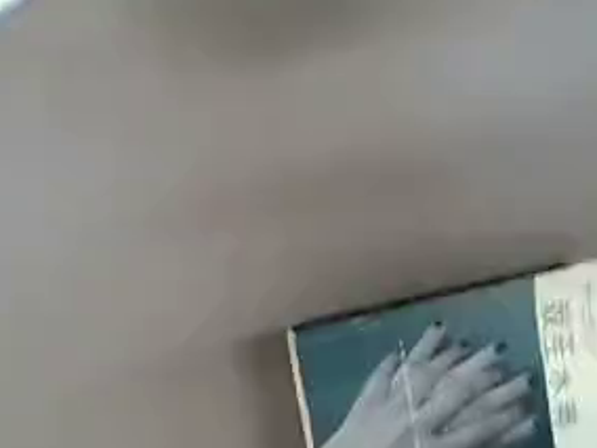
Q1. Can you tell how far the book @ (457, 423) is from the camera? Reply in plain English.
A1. In this image, the depth of the book @ (457, 423) is roughly 0.49 m.

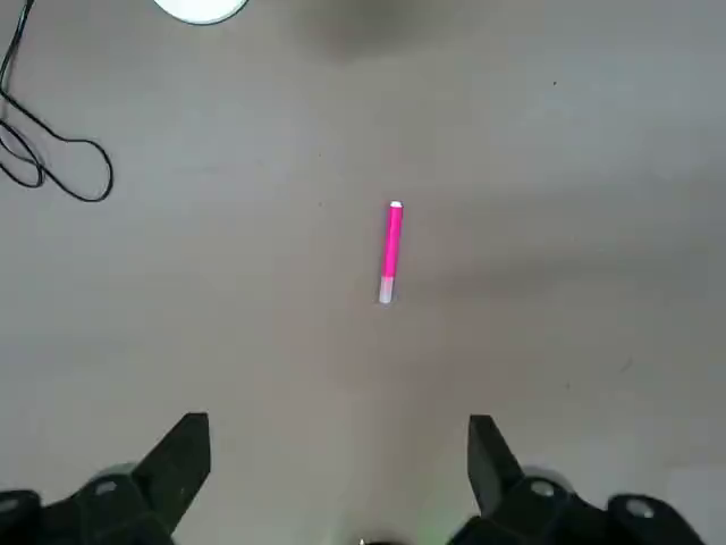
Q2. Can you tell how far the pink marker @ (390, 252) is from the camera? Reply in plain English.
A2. In this image, the depth of the pink marker @ (390, 252) is roughly 0.56 m.

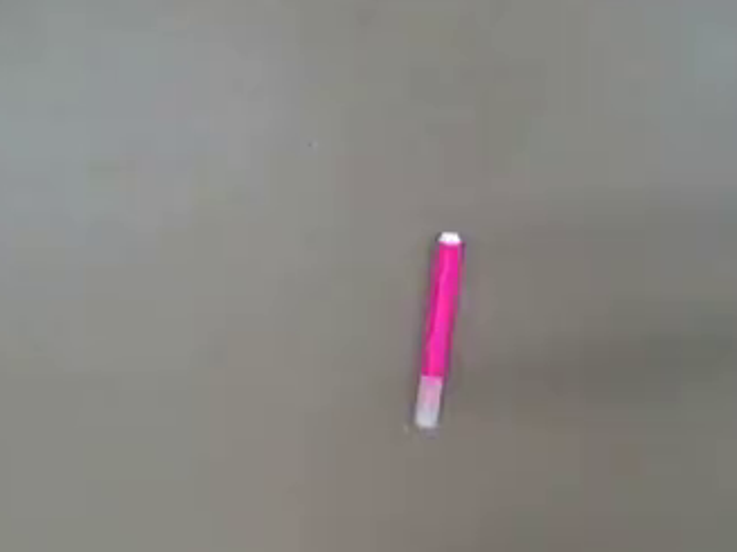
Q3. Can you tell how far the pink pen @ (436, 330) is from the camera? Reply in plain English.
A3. In this image, the depth of the pink pen @ (436, 330) is roughly 0.58 m.

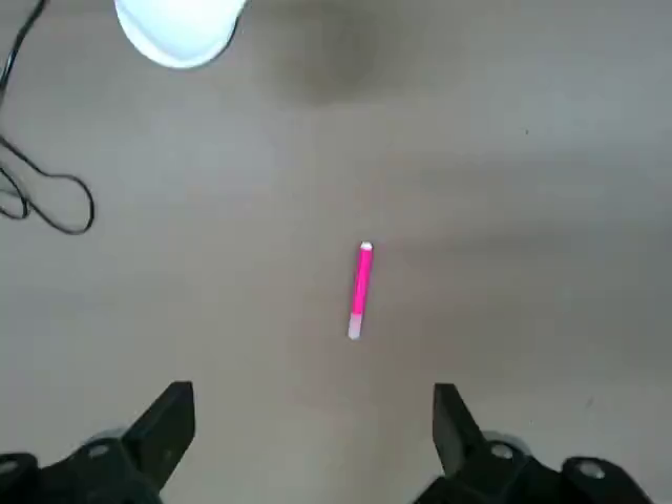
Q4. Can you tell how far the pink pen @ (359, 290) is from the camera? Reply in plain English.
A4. In this image, the depth of the pink pen @ (359, 290) is roughly 0.53 m.

